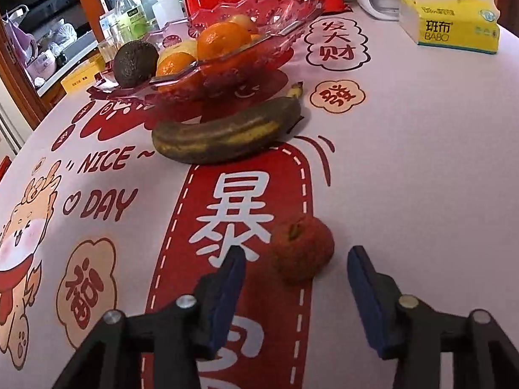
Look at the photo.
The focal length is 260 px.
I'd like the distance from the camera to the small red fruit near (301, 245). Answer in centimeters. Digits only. 11.1
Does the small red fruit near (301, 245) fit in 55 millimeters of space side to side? yes
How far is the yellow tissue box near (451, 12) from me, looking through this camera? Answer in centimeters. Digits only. 23.8
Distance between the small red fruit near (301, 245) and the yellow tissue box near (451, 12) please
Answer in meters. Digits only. 0.347
